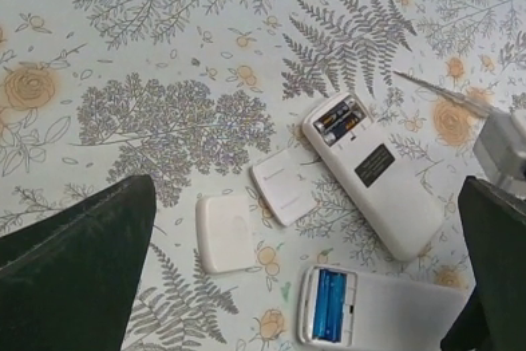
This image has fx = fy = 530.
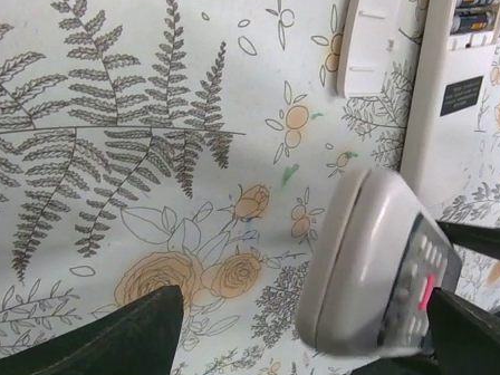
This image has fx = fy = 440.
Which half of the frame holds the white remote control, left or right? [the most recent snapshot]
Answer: Right.
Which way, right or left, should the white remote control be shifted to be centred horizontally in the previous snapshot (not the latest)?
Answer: Left.
